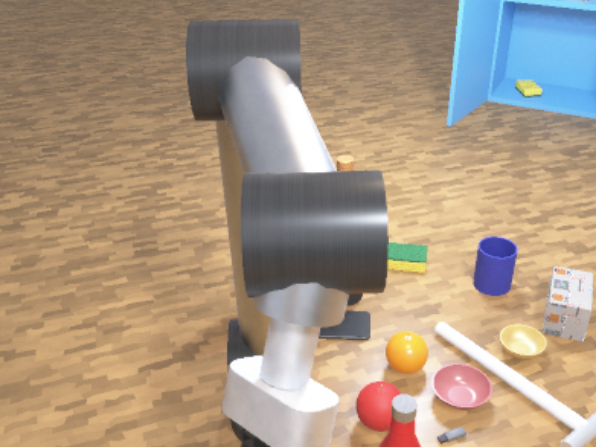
**Could you estimate how far the box located at (569, 304) is from the camera? Use centimetres.**
approx. 118 centimetres

**Could you estimate how far the bowl located at (461, 386) is from the camera? Use centimetres.**
approx. 112 centimetres

**Could you estimate how far point (450, 437) is from the camera? Use centimetres.**
approx. 102 centimetres

**Could you estimate how far point (456, 266) is from the camera? Use centimetres.**
approx. 141 centimetres

**Could you estimate how far point (560, 151) is from the camera? Use centimetres.**
approx. 185 centimetres

**Could you estimate how far point (398, 266) is from the camera? Use centimetres.**
approx. 140 centimetres

**Assess if point (543, 339) is at a larger distance from the camera than point (488, 250).**
no

